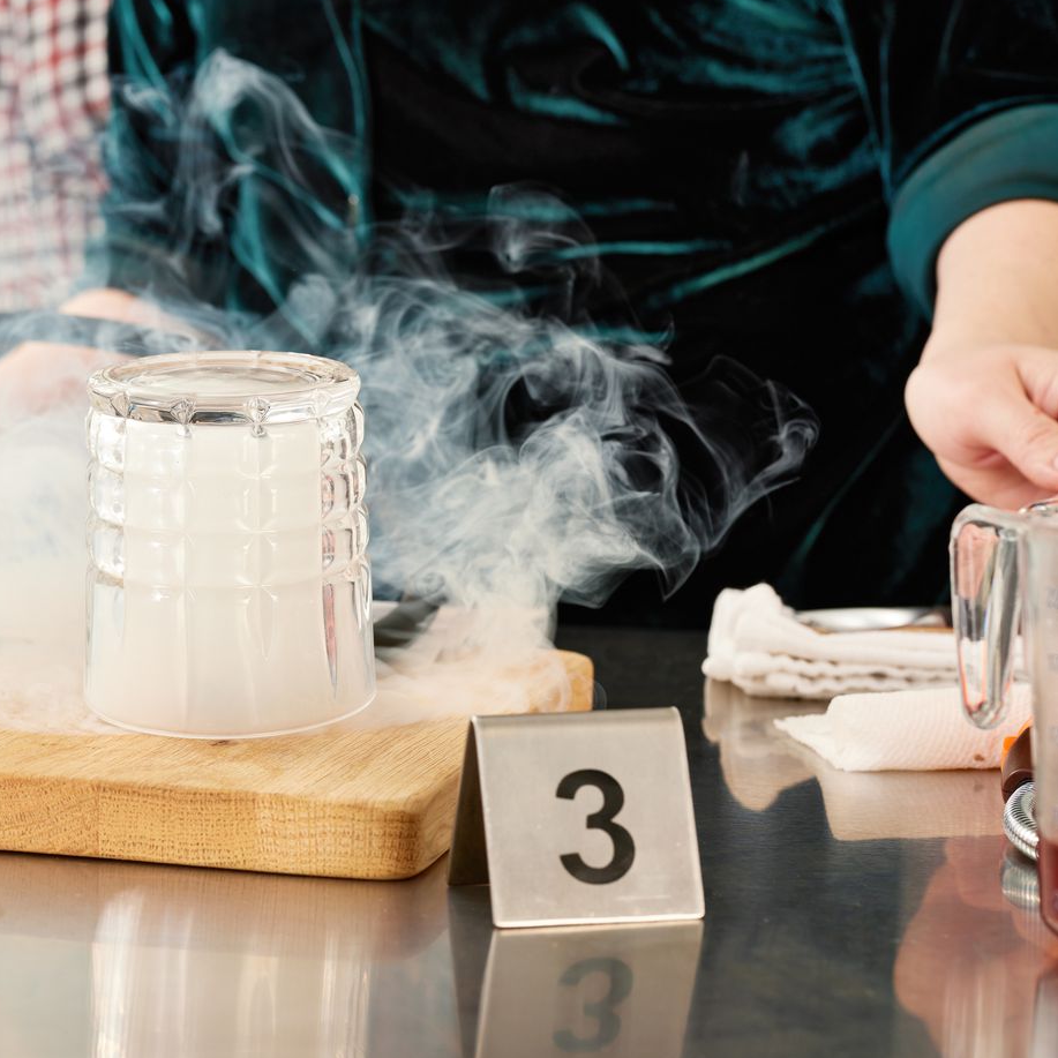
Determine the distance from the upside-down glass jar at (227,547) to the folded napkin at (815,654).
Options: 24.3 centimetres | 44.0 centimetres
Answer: 24.3 centimetres
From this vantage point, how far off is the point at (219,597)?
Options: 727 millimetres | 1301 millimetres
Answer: 727 millimetres
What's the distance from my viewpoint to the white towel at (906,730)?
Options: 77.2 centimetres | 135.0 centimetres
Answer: 77.2 centimetres
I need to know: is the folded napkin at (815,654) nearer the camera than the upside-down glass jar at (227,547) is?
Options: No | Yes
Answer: No
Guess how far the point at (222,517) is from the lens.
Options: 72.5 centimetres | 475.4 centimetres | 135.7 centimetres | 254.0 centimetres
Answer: 72.5 centimetres
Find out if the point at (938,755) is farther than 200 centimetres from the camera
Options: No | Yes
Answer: No
